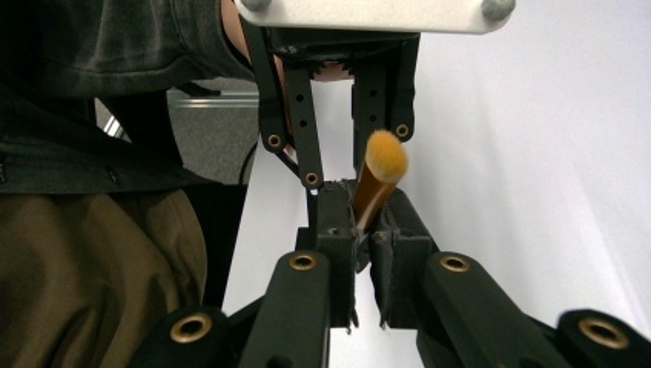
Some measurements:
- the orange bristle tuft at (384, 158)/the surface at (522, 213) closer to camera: The orange bristle tuft at (384, 158).
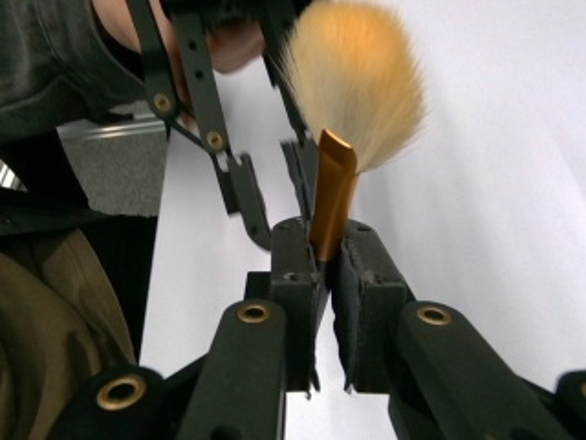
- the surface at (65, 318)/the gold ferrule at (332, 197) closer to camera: The gold ferrule at (332, 197).
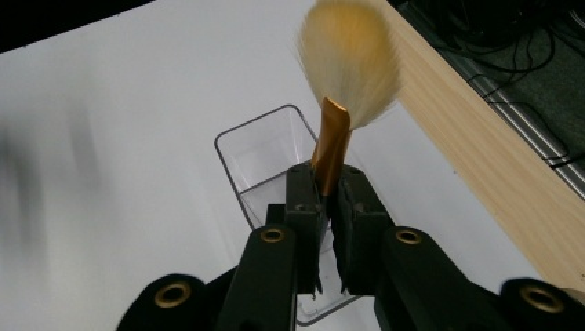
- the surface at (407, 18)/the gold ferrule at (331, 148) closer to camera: The gold ferrule at (331, 148).
